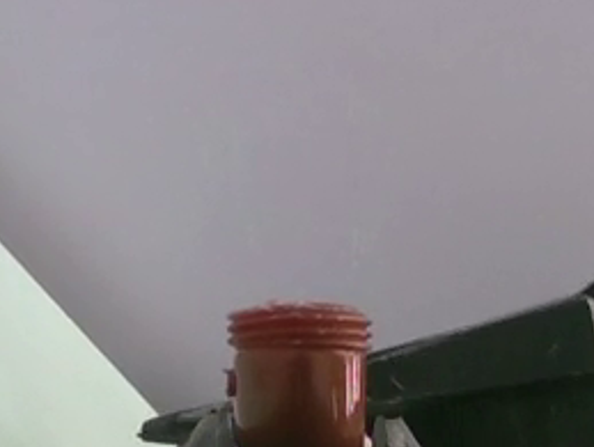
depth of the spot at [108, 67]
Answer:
~33.7 inches
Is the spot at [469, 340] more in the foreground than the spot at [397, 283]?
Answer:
yes
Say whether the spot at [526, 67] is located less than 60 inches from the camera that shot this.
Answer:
yes
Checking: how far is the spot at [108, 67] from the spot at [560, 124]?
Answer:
~16.7 inches
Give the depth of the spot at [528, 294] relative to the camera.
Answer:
~34.0 inches
